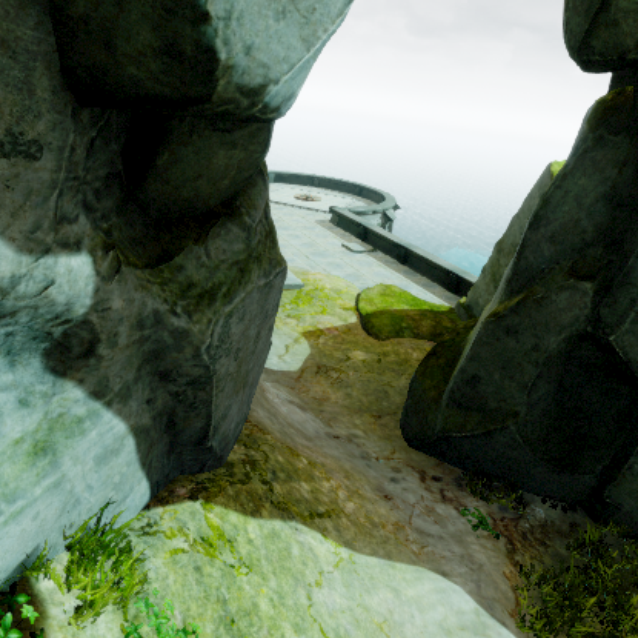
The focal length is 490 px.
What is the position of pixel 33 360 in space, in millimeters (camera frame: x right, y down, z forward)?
(-1745, 248, 3137)

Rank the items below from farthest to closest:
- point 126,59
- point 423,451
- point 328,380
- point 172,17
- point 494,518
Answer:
point 328,380, point 423,451, point 494,518, point 126,59, point 172,17

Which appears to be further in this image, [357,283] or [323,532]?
[357,283]

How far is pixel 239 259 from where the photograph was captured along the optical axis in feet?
14.5

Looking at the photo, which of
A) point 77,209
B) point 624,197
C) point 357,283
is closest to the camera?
point 77,209

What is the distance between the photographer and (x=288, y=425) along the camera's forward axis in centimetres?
793

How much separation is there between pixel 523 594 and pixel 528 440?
241 cm

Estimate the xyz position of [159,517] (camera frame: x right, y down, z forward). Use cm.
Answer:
(-133, 166, 431)

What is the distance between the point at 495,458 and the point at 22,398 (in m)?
7.53

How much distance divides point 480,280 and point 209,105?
14.1m

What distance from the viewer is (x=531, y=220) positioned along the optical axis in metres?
7.74

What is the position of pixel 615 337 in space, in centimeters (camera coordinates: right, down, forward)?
(431, 26, 691)

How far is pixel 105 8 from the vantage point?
2073 mm

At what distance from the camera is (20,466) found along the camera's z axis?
307cm

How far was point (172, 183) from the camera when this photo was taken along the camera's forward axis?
3638 mm

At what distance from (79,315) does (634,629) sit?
7938 mm

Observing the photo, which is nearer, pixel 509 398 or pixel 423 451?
pixel 509 398

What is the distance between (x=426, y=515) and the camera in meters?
7.36

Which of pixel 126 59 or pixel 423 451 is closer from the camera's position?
pixel 126 59

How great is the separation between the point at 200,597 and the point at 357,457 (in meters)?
4.75

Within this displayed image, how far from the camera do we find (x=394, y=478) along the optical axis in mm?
8190

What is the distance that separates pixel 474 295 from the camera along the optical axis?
1541cm

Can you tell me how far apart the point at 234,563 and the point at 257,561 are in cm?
28
